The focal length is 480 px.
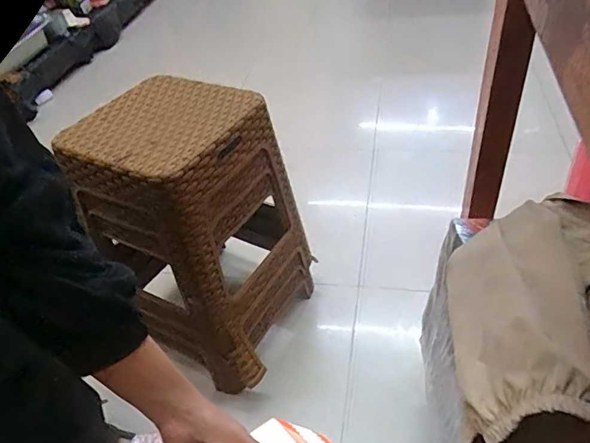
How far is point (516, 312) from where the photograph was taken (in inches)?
16.32

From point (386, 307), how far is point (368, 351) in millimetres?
115

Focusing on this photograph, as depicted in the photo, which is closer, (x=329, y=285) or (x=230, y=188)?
(x=230, y=188)

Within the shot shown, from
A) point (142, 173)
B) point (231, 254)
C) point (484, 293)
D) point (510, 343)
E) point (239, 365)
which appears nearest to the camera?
point (510, 343)

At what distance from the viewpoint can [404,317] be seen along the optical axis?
113.7 centimetres

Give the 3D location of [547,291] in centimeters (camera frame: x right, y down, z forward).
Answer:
(22.2, 6.2, 42.0)

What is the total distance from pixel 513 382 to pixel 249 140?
1.907 feet

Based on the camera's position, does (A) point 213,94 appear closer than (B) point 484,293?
No

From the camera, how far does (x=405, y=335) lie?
3.712 feet

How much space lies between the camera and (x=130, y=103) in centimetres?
88.6

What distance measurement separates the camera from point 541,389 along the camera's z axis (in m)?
0.361

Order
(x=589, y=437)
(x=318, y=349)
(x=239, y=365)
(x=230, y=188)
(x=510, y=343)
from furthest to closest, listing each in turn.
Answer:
1. (x=318, y=349)
2. (x=239, y=365)
3. (x=230, y=188)
4. (x=510, y=343)
5. (x=589, y=437)

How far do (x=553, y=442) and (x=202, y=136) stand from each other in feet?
2.027

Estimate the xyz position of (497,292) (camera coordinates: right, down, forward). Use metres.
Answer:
(0.193, 0.067, 0.456)

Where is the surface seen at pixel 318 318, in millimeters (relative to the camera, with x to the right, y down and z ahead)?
(59, 242, 1193)

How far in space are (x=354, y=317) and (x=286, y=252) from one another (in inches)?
10.53

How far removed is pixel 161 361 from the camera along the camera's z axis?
17.53 inches

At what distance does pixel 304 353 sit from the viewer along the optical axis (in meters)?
1.165

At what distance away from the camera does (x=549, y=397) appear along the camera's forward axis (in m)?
0.355

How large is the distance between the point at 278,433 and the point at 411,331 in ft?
2.352

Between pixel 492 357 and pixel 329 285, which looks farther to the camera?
pixel 329 285

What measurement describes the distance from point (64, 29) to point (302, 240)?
2.084 metres

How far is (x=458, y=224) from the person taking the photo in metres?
0.614
